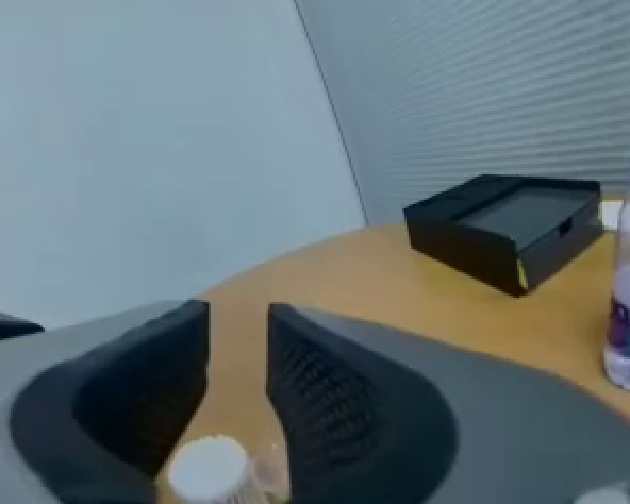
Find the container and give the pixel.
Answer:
(213, 490)

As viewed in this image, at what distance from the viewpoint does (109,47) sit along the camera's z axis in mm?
971

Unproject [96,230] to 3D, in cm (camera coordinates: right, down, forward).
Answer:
(-87.7, -3.9, 113.2)

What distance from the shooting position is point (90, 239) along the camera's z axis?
112.8cm

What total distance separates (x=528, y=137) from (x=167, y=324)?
825mm

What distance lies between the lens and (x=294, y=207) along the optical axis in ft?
4.820

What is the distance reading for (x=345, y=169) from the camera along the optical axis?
1.291 meters

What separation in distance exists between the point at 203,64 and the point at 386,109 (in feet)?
2.691

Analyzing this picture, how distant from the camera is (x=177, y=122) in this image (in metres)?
1.174

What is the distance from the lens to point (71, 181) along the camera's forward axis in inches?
40.98

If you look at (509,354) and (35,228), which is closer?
(509,354)

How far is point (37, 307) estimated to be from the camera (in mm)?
1089

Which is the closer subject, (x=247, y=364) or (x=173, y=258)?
(x=247, y=364)

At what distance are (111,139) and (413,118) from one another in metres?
1.148

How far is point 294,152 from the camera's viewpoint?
1.416 metres

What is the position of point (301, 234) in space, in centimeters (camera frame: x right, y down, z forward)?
(-6.2, -7.6, 150.4)

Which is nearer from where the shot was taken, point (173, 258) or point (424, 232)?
point (424, 232)

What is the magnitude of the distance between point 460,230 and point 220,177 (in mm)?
1068
